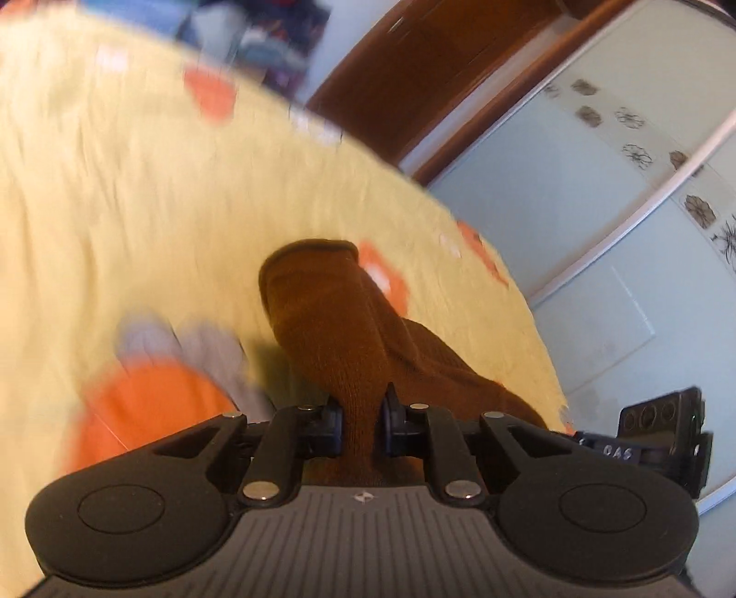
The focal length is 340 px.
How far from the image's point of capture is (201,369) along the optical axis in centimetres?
15.8

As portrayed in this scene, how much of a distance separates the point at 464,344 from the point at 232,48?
1.76 meters

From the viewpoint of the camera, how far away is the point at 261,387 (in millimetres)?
176

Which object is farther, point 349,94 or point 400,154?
point 400,154

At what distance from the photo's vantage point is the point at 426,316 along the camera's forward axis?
34.9cm

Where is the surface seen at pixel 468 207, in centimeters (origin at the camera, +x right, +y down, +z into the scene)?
(41.9, -39.4, 128.7)

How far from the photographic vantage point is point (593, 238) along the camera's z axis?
82.9cm

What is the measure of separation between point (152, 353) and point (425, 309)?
0.898 ft

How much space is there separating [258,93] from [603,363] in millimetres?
956

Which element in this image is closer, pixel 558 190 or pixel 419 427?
pixel 419 427

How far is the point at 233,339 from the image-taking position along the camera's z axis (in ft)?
0.60

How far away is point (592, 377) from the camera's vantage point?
74.0 centimetres

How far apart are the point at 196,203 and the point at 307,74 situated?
2176mm

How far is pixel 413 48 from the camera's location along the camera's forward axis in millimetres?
1816

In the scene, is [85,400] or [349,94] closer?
[85,400]

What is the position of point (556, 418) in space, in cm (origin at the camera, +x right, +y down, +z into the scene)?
(29.7, 17.2, 44.7)

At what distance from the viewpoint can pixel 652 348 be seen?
62.3 centimetres
